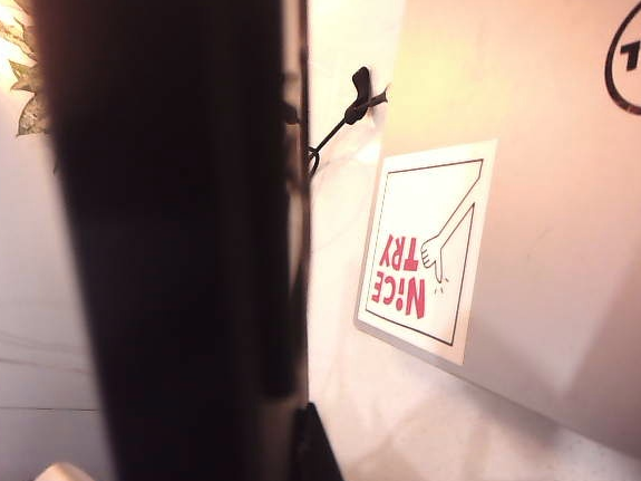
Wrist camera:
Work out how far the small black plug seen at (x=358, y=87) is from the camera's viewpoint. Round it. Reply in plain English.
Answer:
The estimated depth of the small black plug seen at (x=358, y=87) from the camera is 36cm.
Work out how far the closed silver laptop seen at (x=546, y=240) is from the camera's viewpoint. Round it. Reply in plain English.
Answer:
The estimated depth of the closed silver laptop seen at (x=546, y=240) from the camera is 17cm.
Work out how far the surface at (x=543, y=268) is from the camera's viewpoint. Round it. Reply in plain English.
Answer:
The estimated depth of the surface at (x=543, y=268) from the camera is 17cm.
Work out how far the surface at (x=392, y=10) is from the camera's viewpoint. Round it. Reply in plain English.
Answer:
The estimated depth of the surface at (x=392, y=10) from the camera is 35cm.
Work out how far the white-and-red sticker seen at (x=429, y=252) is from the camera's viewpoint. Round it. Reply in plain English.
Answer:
The estimated depth of the white-and-red sticker seen at (x=429, y=252) from the camera is 23cm.
